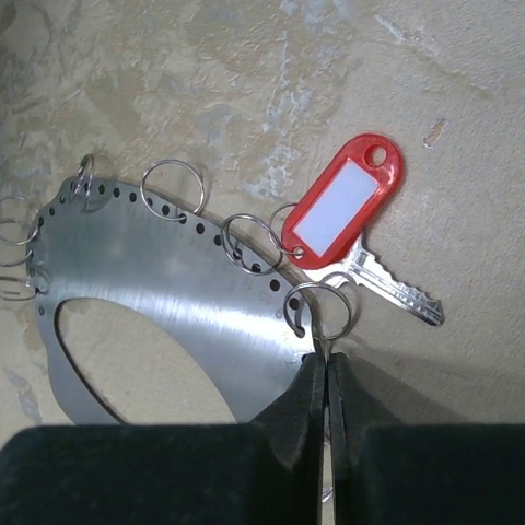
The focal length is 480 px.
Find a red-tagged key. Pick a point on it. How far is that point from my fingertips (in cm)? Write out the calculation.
Where the fingertips would meet: at (327, 353), depth ≈ 14.8 cm
Red-tagged key: at (346, 197), depth ≈ 14.8 cm
Forward = object depth - fingertip depth = 14.8 - 14.8 = 0.0 cm
Right of the fingertips ≈ 0.6 cm
Down from the fingertips ≈ -4.8 cm
Total distance = sqrt(forward^2 + right^2 + down^2) = sqrt(0.0^2 + 0.6^2 + (-4.8)^2) = 4.8 cm
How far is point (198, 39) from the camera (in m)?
0.177
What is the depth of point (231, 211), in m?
0.175
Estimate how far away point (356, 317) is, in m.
0.156
